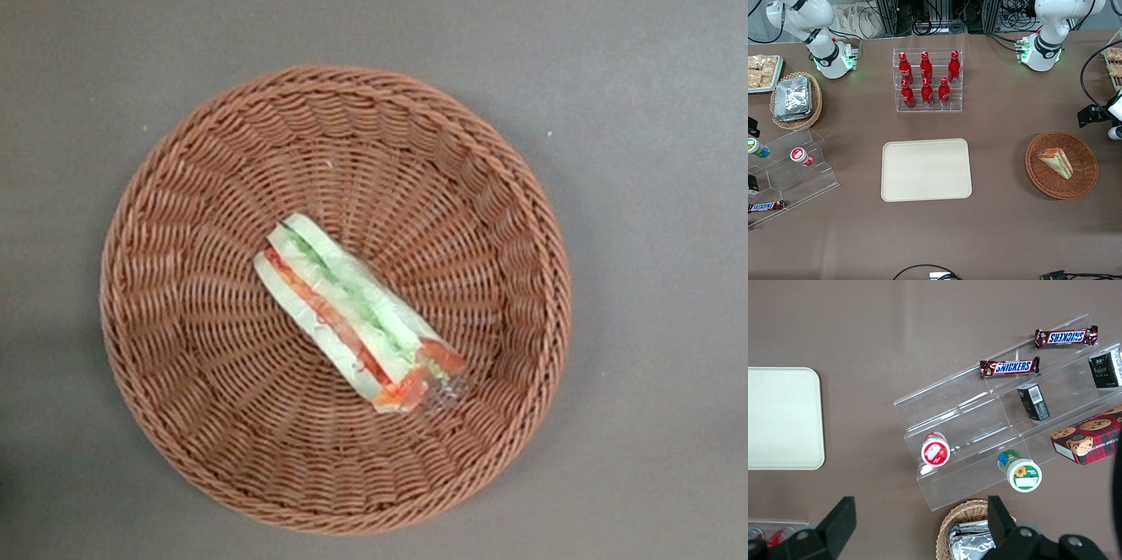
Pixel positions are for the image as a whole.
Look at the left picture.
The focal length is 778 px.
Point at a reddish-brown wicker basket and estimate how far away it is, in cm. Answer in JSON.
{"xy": [157, 335], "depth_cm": 51.4}
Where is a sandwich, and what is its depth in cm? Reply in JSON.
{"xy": [356, 318], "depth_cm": 43.5}
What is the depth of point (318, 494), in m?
0.526
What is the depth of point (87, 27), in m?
0.497
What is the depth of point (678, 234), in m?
0.522
